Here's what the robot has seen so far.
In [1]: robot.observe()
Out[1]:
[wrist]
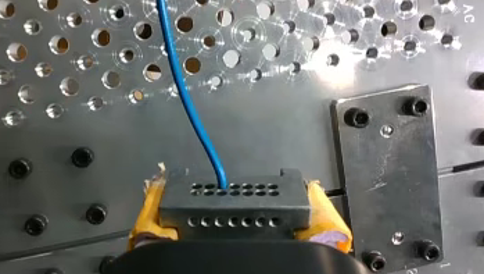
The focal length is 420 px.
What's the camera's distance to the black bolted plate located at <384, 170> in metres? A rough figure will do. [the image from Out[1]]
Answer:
0.22
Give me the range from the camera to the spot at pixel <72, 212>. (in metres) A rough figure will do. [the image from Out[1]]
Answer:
0.21
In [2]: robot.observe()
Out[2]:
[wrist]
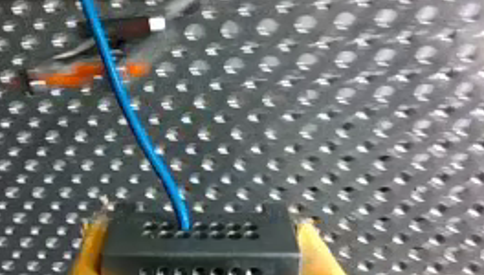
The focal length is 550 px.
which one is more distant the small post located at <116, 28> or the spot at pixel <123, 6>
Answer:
spot at pixel <123, 6>
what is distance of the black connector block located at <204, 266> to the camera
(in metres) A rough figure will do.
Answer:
0.11
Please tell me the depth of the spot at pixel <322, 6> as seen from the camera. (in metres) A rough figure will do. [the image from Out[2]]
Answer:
0.30
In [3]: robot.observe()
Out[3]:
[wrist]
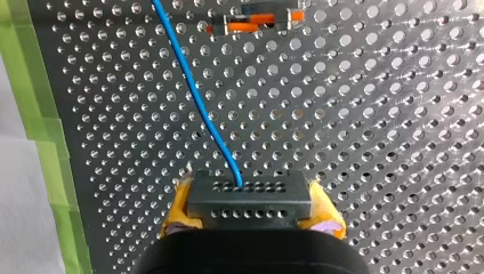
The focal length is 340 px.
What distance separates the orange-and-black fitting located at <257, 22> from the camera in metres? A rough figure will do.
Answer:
0.14
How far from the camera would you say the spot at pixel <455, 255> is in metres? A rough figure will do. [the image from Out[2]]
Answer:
0.34
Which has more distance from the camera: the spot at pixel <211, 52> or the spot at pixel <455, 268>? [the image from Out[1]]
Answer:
spot at pixel <455, 268>
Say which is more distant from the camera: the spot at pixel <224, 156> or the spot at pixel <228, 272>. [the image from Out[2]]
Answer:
spot at pixel <224, 156>
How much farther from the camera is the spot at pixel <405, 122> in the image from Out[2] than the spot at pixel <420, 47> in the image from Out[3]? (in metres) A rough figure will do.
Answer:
0.05
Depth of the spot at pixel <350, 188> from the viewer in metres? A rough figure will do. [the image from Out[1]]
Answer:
0.22
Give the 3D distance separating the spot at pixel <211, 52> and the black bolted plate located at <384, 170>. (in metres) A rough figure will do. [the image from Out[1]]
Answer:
0.11
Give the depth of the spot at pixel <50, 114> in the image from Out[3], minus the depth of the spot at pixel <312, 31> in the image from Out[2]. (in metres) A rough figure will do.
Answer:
0.07
